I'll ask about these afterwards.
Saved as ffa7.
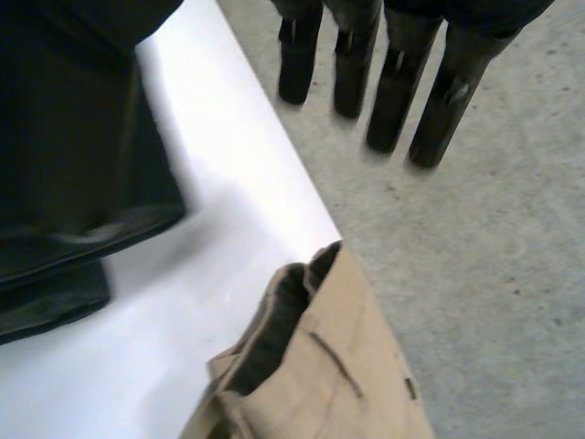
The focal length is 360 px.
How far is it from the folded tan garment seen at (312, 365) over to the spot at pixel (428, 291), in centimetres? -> 46.6 cm
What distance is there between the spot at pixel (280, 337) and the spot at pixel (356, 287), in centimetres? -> 6.5 cm
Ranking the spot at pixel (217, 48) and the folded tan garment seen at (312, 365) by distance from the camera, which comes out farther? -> the spot at pixel (217, 48)
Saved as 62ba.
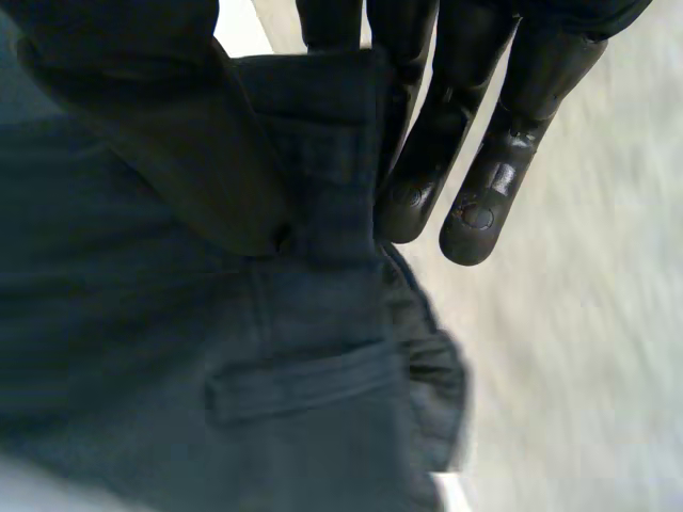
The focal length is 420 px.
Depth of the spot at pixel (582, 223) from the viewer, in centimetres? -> 56.5 cm
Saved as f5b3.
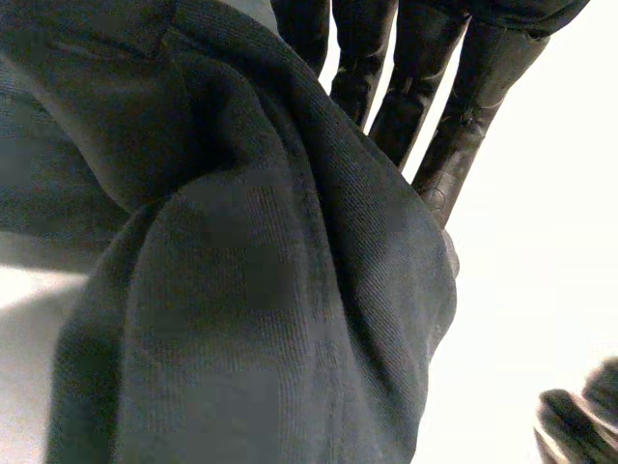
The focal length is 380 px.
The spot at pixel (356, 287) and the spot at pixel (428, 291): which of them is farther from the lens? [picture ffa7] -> the spot at pixel (428, 291)
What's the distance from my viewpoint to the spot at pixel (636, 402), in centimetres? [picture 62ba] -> 53.3 cm
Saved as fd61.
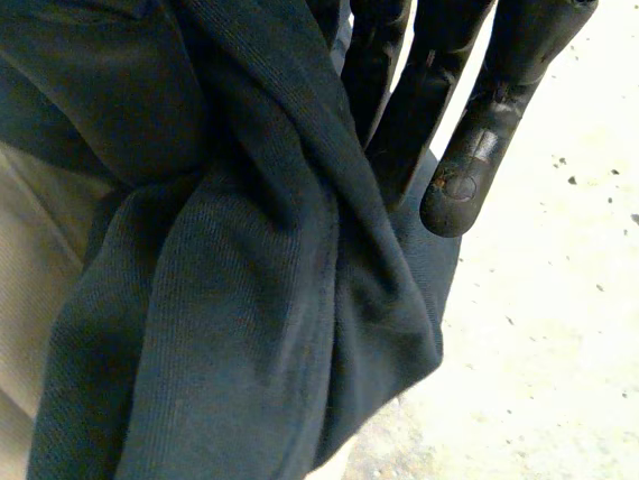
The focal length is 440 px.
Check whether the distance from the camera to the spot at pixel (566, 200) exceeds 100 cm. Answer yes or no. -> no
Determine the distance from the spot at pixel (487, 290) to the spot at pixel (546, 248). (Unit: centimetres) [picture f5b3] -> 11.0 cm
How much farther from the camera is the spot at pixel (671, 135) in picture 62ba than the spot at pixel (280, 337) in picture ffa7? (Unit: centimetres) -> 27.2 cm
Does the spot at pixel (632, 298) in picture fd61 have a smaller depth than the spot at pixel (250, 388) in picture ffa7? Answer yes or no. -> no
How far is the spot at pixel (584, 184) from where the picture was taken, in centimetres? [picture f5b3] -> 49.6 cm
